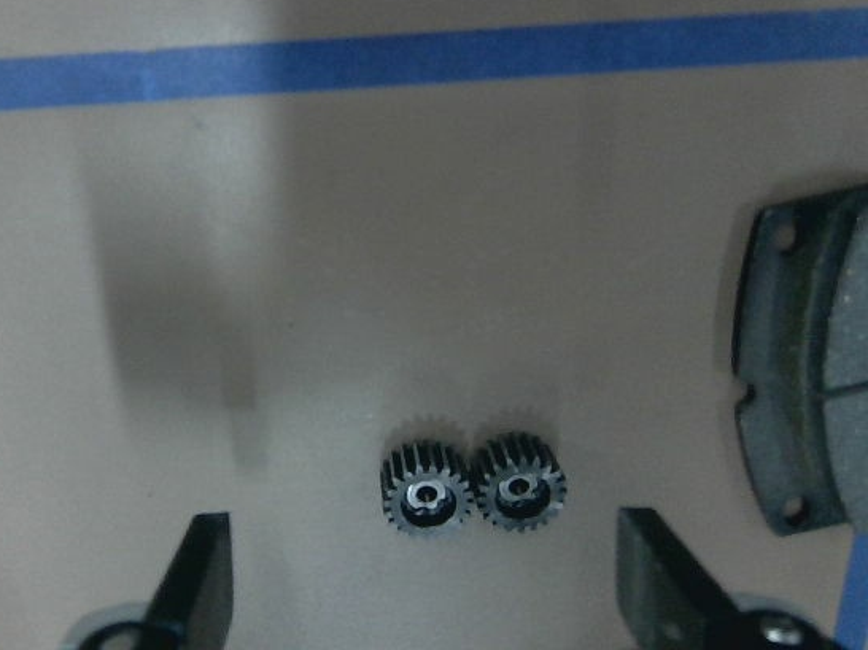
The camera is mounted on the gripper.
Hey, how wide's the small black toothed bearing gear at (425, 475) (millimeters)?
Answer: 21 mm
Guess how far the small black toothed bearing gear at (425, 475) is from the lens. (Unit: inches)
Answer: 6.9 in
